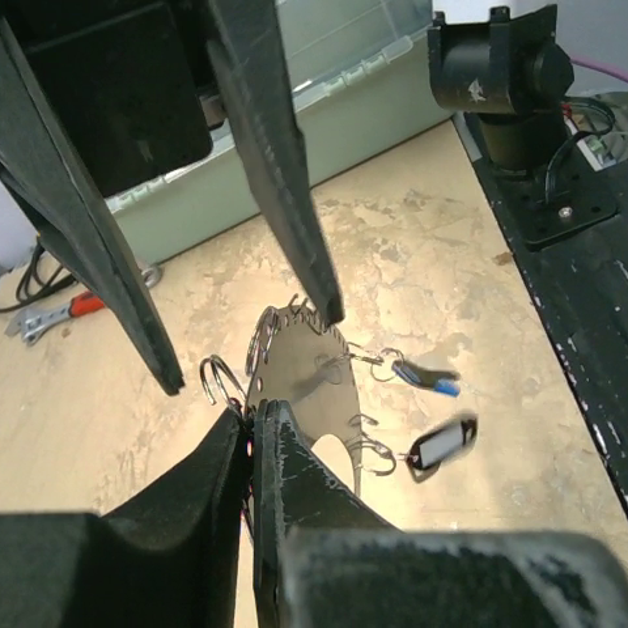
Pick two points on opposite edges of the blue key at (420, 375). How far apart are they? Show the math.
Actual size ≈ 5.2 cm
Edges: (392, 368), (456, 385)
Apparent size = √((456 - 392)² + (385 - 368)²) = 66 px
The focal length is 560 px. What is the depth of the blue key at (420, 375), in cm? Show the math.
Depth = focal length × actual size / apparent size = 560 × 5.2 / 66 = 44.1 cm
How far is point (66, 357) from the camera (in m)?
0.67
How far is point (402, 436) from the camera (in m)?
0.41
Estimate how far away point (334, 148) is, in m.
0.58
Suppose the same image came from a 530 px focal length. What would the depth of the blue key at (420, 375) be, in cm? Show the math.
Depth = focal length × actual size / apparent size = 530 × 5.2 / 66 = 41.8 cm
